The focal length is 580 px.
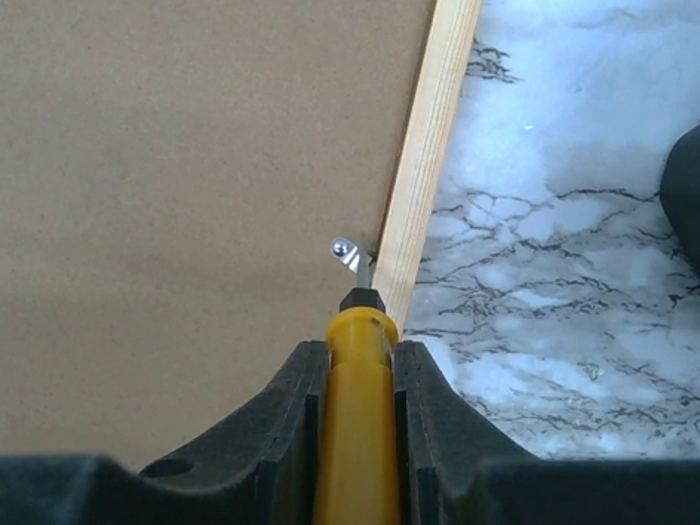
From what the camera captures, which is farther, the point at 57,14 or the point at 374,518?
the point at 57,14

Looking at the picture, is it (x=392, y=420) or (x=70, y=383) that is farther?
(x=70, y=383)

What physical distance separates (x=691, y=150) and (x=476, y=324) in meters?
0.097

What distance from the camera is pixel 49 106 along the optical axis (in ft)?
0.681

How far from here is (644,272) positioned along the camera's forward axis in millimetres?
219

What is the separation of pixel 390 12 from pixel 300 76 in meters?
0.038

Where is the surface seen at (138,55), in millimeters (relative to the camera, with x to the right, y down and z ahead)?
(-72, -70, 204)

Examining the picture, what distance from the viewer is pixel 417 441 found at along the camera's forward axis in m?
0.084

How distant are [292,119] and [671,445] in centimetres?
19.9

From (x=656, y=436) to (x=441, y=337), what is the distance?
0.100m

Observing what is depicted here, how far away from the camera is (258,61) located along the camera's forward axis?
20.3 centimetres

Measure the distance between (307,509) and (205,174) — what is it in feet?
0.453

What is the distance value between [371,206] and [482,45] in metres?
0.071

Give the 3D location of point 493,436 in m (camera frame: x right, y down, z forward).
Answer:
(0.021, 0.025, 0.083)

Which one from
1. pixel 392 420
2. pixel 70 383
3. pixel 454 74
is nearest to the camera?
pixel 392 420

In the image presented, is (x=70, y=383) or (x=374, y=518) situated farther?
(x=70, y=383)

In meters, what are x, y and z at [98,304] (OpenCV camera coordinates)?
(-0.091, 0.015, 0.217)

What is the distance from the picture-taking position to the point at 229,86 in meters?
0.205

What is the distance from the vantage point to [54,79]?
0.206m

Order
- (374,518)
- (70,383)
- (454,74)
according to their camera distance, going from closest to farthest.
(374,518) < (454,74) < (70,383)

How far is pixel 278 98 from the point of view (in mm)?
205

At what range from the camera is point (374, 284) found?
20.8 centimetres

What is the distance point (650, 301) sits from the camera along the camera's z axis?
0.725ft
